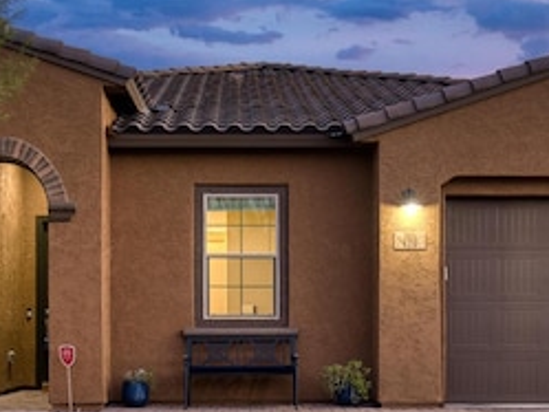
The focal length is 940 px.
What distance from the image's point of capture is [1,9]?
9.80m

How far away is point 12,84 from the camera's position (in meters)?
11.4

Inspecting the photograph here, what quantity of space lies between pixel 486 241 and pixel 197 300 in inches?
153

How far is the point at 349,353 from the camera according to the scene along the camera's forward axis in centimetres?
1246

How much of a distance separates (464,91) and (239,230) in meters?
3.44

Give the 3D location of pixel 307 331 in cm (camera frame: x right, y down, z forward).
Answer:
(44, 168, 1248)

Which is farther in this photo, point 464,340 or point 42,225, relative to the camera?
point 42,225

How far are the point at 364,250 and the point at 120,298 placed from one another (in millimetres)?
3321

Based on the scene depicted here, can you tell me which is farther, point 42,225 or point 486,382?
point 42,225

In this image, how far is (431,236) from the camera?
467 inches

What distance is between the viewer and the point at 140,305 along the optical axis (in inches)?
493

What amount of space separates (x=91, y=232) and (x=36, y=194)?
4.36m

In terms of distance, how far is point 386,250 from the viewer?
1184cm

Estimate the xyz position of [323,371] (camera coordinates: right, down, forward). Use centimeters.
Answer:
(64, 219, 1237)

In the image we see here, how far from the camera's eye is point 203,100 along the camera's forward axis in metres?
15.2

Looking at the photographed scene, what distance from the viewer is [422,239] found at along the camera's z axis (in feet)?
38.8

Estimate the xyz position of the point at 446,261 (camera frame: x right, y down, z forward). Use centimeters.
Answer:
(224, 72, 1220)

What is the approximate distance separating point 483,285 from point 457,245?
62 centimetres

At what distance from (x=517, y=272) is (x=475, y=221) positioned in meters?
0.86

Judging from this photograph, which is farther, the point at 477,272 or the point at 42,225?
the point at 42,225

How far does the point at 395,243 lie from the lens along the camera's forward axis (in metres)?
11.8
